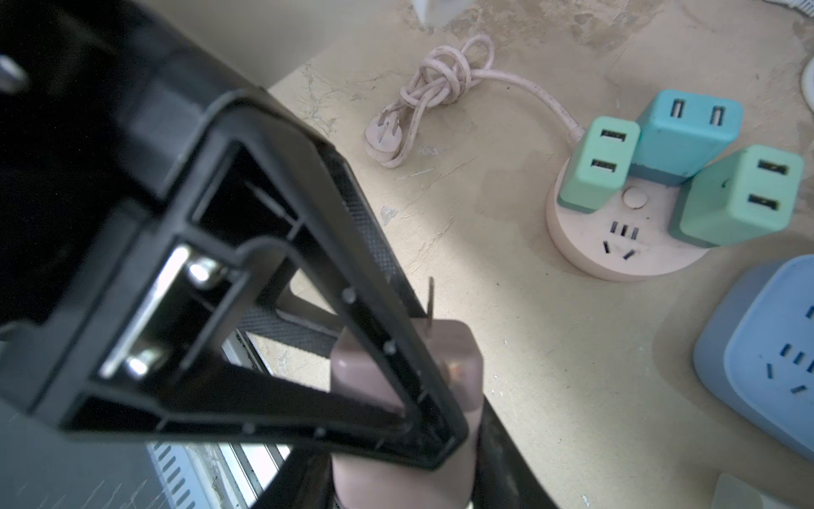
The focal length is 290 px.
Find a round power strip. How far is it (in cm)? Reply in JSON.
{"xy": [617, 242], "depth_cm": 19.4}
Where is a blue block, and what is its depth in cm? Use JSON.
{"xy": [691, 124], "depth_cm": 15.3}
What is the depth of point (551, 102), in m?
0.24
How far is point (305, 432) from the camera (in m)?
0.06
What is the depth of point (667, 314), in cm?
20.2
